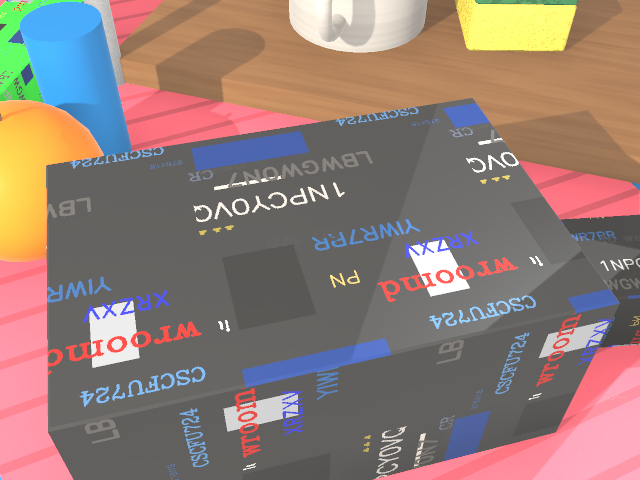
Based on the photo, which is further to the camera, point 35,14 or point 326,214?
point 35,14

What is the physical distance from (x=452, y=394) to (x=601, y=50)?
308 mm

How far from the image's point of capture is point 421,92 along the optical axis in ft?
1.382

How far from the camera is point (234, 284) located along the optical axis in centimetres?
23.0

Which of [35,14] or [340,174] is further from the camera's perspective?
[35,14]

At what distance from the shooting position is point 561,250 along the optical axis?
0.242m

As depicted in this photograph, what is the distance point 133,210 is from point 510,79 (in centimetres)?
26.9

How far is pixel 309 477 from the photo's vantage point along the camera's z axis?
0.841ft

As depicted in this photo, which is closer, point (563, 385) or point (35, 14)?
point (563, 385)

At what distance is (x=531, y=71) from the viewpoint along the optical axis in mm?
438

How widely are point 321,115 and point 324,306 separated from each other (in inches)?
8.83

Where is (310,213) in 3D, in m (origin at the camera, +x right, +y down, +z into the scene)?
(-0.003, -0.009, 0.253)

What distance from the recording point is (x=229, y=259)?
23.7cm

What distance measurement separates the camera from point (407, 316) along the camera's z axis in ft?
0.727

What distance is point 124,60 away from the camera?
444 millimetres

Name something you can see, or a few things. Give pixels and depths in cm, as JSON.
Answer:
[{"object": "cylinder", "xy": [77, 69], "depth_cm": 34.6}]

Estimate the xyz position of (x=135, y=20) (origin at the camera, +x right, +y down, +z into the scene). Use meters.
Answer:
(-0.133, -0.158, 0.511)

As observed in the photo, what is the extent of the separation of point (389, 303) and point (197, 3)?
343 millimetres
